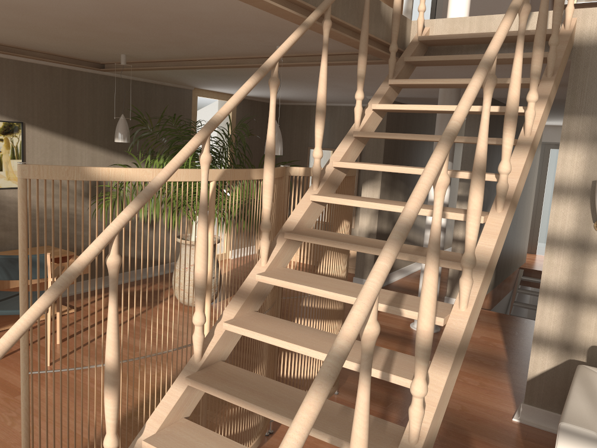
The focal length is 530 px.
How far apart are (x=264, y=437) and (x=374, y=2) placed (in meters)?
2.76

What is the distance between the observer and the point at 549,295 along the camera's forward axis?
3.45 m

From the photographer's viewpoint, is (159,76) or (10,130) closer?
(10,130)

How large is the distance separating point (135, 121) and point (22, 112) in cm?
134

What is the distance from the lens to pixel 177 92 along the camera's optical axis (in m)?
6.60

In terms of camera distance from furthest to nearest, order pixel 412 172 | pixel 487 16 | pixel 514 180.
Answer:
pixel 487 16 > pixel 412 172 > pixel 514 180

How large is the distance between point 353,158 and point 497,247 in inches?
42.7

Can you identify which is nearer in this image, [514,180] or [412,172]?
[514,180]

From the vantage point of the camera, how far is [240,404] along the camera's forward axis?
1916 millimetres

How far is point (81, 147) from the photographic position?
558 centimetres

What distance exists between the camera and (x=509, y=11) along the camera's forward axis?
1.95 m

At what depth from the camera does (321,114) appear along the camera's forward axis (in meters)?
2.68

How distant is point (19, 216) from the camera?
1.87 m

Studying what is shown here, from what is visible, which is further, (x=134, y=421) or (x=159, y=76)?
(x=159, y=76)

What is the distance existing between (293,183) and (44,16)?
78.4 inches

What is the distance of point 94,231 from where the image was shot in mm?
5854

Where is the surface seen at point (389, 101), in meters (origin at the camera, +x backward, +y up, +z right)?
(-3.31, 0.77, 0.57)

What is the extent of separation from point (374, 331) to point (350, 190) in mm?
2263

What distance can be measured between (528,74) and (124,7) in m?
2.89

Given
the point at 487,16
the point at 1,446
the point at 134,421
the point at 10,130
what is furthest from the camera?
the point at 10,130

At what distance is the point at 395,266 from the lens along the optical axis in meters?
7.27

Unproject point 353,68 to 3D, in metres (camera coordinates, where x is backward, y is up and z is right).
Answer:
(-4.23, 1.25, 0.45)

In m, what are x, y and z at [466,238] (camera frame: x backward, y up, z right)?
(-1.92, -0.05, 0.61)
